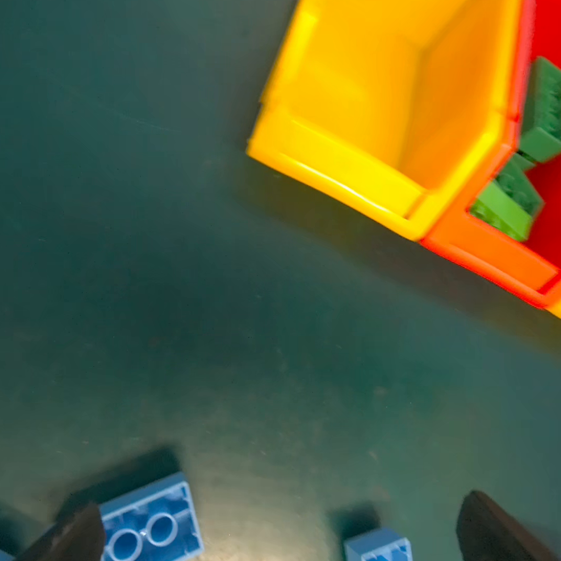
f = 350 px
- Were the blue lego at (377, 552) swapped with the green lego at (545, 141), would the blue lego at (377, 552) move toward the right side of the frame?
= yes
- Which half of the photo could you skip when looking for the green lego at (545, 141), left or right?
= left
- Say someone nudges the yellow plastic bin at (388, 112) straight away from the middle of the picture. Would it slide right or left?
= right
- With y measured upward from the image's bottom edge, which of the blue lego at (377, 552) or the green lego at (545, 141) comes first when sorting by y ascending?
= the blue lego
